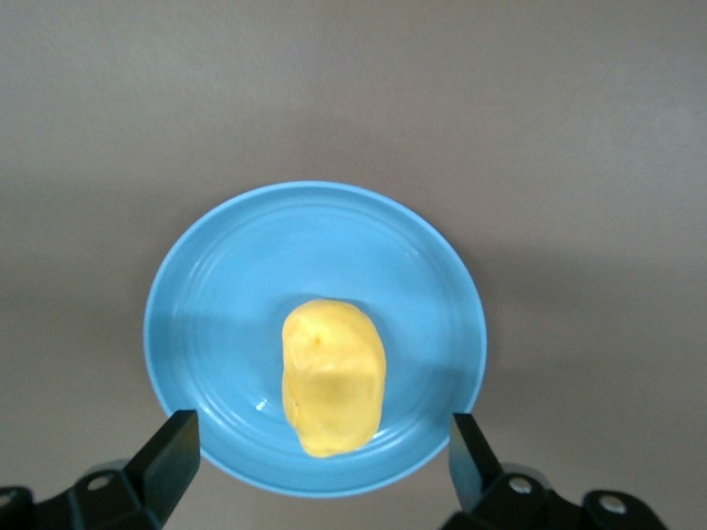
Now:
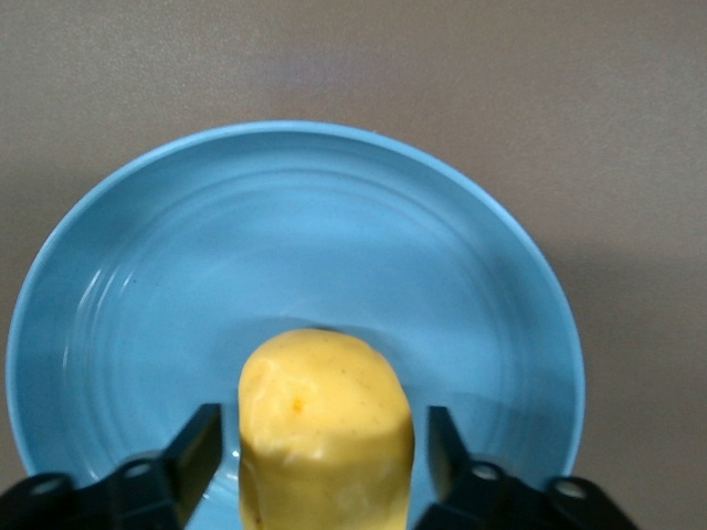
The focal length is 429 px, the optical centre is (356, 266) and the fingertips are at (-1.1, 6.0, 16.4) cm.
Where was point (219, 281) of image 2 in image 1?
[268, 270]
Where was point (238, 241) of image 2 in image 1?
[279, 246]
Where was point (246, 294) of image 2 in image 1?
[285, 278]
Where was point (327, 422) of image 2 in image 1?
[334, 349]
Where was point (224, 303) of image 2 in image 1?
[271, 283]
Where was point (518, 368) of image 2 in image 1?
[450, 324]
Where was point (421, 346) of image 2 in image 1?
[391, 309]
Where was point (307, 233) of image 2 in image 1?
[321, 242]
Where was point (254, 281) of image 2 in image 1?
[289, 270]
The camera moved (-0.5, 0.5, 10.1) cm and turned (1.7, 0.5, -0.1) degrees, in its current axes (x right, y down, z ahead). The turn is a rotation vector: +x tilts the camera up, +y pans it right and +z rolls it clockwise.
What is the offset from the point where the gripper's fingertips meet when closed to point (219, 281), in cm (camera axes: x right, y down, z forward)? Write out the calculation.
Match in image 1: (268, 270)
Lens distortion: small
Without the rotation = (268, 270) rotated by (-1.7, -0.5, 0.1) degrees = (264, 283)
Disparity in x = 264 − 219 = 45 px
Pixels from centre = 264 − 356 = -92 px
Depth = (focal length × move right − pixels from centre × move ahead) ÷ disparity = (429 × (-0.5) − (-92) × 10.1) ÷ 45 = (-214.5 − (-929.2)) ÷ 45 = 714.7 ÷ 45 = 15.9 cm
Right of the camera = (x − centre x) × depth ÷ focal length = (219 − 356) × 15.9 ÷ 429 = -5.1 cm
Down from the camera = (y − centre y) × depth ÷ focal length = (281 − 266) × 15.9 ÷ 429 = 0.6 cm
From the fingertips = (right, down, depth) − fingertips = (-5.1, 0.6, 15.9) − (-1.1, 6.0, 16.4) = (-4.0, -5.4, -0.5) cm
Would the fingertips close on that exact spot? no
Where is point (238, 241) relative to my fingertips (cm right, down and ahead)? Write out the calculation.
Match in image 1: (279, 246)
Lens distortion: small
Without the rotation = (279, 246) rotated by (-1.7, -0.5, 0.1) degrees = (275, 259)
Disparity in x = 275 − 238 = 37 px
Pixels from centre = 275 − 356 = -81 px
Depth = (focal length × move right − pixels from centre × move ahead) ÷ disparity = (429 × (-0.5) − (-81) × 10.1) ÷ 37 = (-214.5 − (-818.1)) ÷ 37 = 603.6 ÷ 37 = 16.3 cm
Right of the camera = (x − centre x) × depth ÷ focal length = (238 − 356) × 16.3 ÷ 429 = -4.5 cm
Down from the camera = (y − centre y) × depth ÷ focal length = (241 − 266) × 16.3 ÷ 429 = -0.9 cm
From the fingertips = (right, down, depth) − fingertips = (-4.5, -0.9, 16.3) − (-1.1, 6.0, 16.4) = (-3.4, -6.9, -0.1) cm
Would the fingertips close on that exact spot? no
